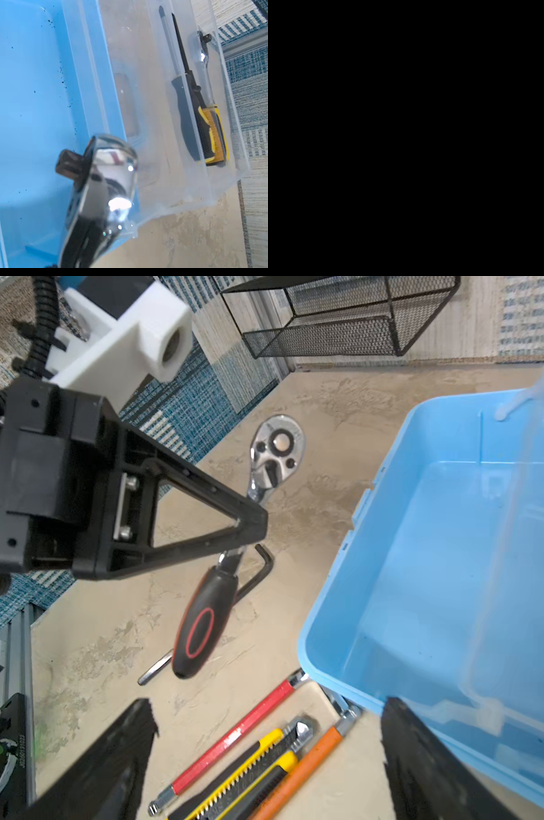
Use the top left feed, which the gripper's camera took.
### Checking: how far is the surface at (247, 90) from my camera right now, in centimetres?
77.5 cm

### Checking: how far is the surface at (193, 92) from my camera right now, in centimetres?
27.2 cm

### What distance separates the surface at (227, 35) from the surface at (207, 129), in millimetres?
567 mm

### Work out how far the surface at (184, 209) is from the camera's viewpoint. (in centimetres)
25.5 cm

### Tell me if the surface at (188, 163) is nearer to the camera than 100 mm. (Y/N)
N

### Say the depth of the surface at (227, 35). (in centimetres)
75.1 cm

